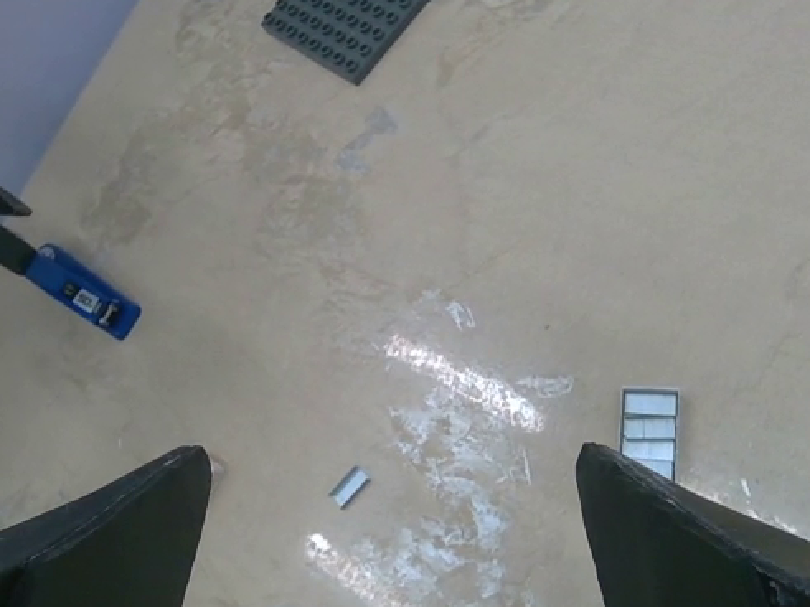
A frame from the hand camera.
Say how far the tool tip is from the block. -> 9.7 inches
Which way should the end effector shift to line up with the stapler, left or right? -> Left
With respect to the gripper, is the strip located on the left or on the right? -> Left
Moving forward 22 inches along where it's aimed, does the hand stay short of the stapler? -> No
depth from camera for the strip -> 16.4 inches
